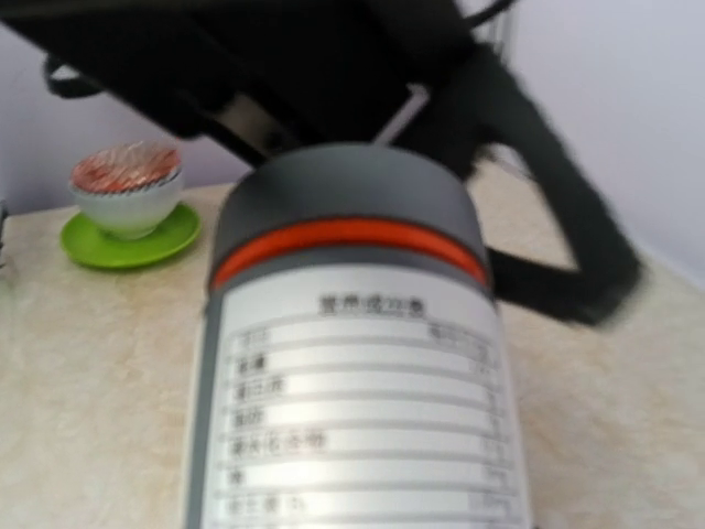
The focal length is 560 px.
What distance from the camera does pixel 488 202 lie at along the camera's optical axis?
73.7 centimetres

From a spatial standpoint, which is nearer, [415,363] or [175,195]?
[415,363]

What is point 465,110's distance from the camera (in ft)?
0.465

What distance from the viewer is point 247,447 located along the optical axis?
2.45 inches

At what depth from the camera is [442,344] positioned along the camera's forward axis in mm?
68

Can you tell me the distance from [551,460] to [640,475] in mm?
67

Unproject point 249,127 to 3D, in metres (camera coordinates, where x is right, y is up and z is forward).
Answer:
(-0.024, 0.034, 0.136)

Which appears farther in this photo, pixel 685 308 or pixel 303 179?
pixel 685 308

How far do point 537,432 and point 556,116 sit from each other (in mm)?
556

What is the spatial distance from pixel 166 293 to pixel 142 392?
13.1 cm

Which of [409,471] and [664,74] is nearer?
[409,471]

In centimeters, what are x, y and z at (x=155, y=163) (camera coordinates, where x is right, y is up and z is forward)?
(-20.7, 10.9, 58.5)

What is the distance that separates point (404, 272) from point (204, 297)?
0.458 m

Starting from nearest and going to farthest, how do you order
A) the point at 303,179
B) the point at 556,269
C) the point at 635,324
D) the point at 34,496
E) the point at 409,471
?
1. the point at 409,471
2. the point at 303,179
3. the point at 556,269
4. the point at 34,496
5. the point at 635,324

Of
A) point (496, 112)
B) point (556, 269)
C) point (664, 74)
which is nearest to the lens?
point (556, 269)

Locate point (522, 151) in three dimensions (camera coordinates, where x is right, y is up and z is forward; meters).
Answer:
(0.042, 0.027, 0.128)

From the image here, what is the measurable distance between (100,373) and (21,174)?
380 millimetres

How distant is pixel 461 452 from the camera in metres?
0.061

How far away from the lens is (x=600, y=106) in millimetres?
712

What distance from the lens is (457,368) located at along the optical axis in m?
0.067

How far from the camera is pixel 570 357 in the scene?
1.524 ft

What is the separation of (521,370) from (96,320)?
0.365m

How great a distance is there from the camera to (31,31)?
0.078m
